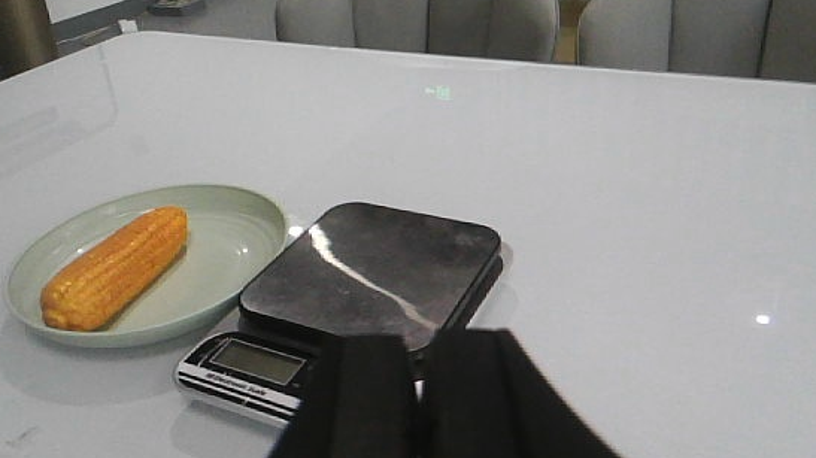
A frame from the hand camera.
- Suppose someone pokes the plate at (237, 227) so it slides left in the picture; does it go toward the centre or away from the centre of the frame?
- Away from the centre
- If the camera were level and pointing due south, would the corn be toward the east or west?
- East
